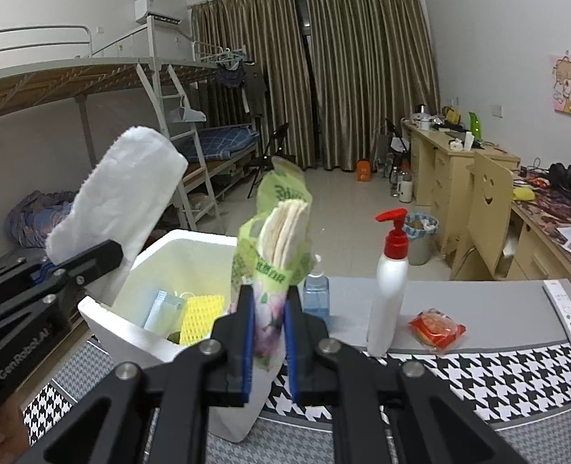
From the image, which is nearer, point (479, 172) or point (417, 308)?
point (417, 308)

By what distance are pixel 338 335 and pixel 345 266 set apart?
1.452m

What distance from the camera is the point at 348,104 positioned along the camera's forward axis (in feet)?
10.786

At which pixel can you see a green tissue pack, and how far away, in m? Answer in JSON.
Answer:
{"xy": [277, 231], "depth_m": 0.119}

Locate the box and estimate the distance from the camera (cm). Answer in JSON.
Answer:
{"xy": [119, 321], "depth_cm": 20.5}

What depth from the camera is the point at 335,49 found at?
9.804 feet

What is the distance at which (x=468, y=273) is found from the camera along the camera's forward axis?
1.231m

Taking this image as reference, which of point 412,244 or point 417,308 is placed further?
point 412,244

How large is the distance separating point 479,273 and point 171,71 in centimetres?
243.4

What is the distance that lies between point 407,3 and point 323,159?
2614 millimetres

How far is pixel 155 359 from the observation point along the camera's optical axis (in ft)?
0.580

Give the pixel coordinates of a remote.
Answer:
(568,314)

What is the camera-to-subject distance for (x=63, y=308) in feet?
0.302

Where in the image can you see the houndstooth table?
(493, 375)

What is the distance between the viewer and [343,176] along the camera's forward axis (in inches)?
137.21

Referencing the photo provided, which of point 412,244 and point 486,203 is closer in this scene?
point 486,203

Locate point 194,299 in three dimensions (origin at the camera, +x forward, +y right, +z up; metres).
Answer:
(0.350, -0.120, -0.092)

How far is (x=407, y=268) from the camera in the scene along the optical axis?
28.6 cm

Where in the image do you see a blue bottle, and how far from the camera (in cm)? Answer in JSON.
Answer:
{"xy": [316, 294], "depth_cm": 35.7}

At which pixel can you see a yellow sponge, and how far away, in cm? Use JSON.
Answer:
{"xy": [200, 316], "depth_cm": 33.1}

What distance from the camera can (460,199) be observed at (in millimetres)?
1513

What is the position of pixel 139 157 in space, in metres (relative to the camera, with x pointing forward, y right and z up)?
(0.157, -0.094, 0.048)

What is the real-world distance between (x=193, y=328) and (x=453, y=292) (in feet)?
1.402
